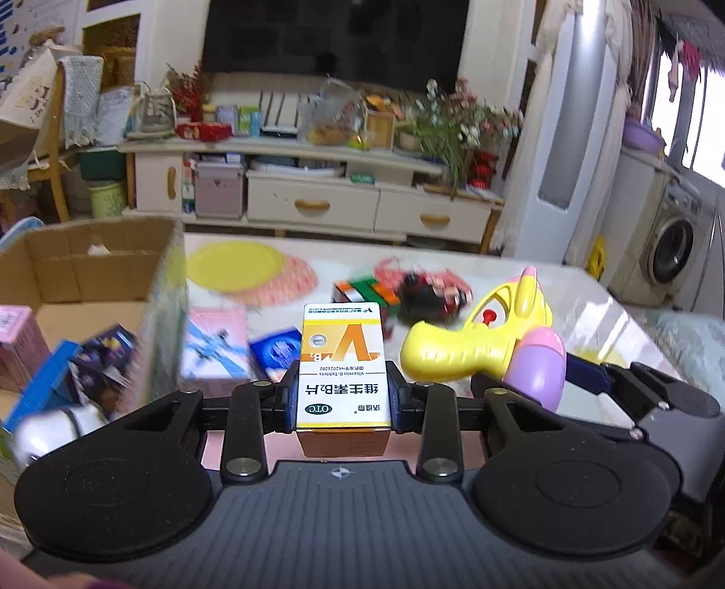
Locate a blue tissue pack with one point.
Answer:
(277, 354)

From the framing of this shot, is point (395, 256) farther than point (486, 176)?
No

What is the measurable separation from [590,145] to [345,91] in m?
1.079

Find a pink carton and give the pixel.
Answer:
[215,349]

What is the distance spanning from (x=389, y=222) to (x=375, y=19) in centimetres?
94.3

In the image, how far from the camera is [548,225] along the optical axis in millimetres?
1335

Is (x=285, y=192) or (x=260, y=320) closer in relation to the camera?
(x=260, y=320)

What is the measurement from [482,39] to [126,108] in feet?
5.586

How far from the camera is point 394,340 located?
1.191 ft

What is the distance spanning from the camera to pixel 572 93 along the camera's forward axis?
103.1cm

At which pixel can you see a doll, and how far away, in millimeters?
(431, 295), 384 millimeters

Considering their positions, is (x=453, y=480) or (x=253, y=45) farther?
(x=253, y=45)

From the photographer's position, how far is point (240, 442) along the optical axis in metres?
0.070

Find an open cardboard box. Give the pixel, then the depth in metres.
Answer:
(91, 263), 0.294 metres

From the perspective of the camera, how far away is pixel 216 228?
1.385m

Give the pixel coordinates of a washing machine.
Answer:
(671,254)

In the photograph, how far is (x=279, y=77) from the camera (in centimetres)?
128.3

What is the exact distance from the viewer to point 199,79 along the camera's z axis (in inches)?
47.28

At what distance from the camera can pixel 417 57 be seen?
125.2 centimetres

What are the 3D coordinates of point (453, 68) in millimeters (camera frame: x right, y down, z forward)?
(503, -1040, 1286)

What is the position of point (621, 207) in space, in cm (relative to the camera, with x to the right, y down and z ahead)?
(147.5, -44.4, 133.2)

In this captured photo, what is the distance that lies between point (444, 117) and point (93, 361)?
1.575 meters
